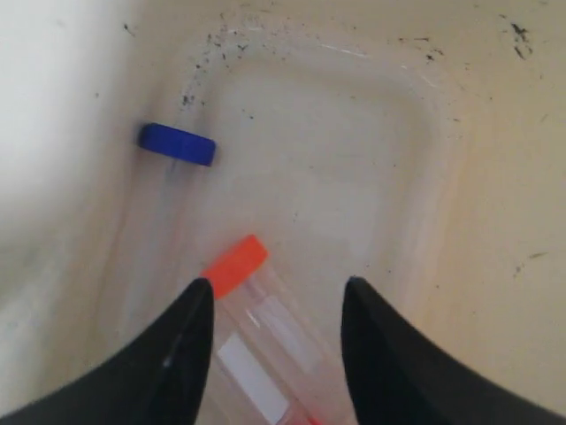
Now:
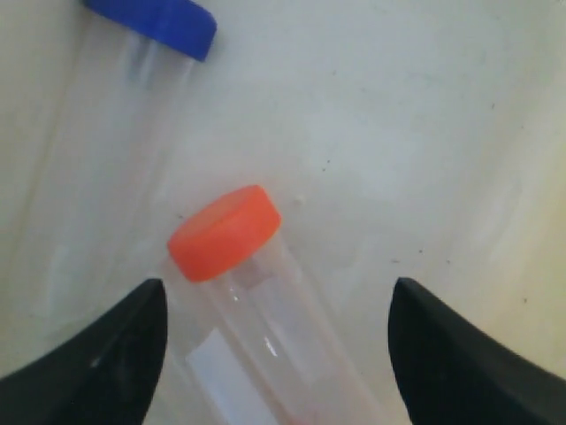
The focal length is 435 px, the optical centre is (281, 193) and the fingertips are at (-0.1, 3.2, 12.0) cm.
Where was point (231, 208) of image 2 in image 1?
[234, 246]
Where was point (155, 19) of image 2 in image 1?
[178, 148]
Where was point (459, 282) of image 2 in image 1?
[396, 282]
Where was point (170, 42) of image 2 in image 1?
[187, 158]
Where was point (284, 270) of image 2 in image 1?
[273, 286]
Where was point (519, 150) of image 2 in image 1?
[419, 189]
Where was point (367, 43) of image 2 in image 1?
[312, 140]
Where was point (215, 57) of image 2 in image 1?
[217, 163]
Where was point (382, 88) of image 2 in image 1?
[325, 164]
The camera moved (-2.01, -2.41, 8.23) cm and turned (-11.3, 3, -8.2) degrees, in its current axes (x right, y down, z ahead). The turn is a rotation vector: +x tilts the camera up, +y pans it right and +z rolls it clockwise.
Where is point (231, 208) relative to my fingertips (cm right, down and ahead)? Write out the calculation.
In image 1: (234, 246)
Lens distortion: small
Corrected for the turn = (234, 246) rotated by (11.3, -3, 8.2) degrees = (210, 151)
Parallax in y = 151 - 208 = -57 px
Pixels from centre = 151 - 193 = -42 px
Depth = (focal length * move down - pixels from centre * move ahead) / parallax = (435 * (-2.41) - (-42) * 8.23) / (-57) = (-1048.35 - (-345.66)) / (-57) = -702.69 / (-57) = 12.3 cm
Right of the camera = (x - centre x) * depth / focal length = (231 - 281) * 12.3 / 435 = -1.4 cm
Down from the camera = (y - centre y) * depth / focal length = (208 - 193) * 12.3 / 435 = 0.4 cm
Offset = (right, down, depth) - fingertips = (-1.4, 0.4, 12.3) - (-0.1, 3.2, 12.0) = (-1.3, -2.8, 0.3) cm
Would closing now pinch that exact spot? no
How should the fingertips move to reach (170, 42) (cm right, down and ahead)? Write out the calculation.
In image 1: (187, 158)
Lens distortion: small, but the parallax is too slight for a reliable depth
Depth by eye ~ 11.8 cm
Right of the camera = (x - centre x) * depth / focal length = (170 - 281) * 11.8 / 435 = -3.0 cm
Down from the camera = (y - centre y) * depth / focal length = (42 - 193) * 11.8 / 435 = -4.1 cm
Offset = (right, down, depth) - fingertips = (-3.0, -4.1, 11.8) - (-0.1, 3.2, 12.0) = (-2.9, -7.3, -0.2) cm
Would closing now pinch that exact spot? no
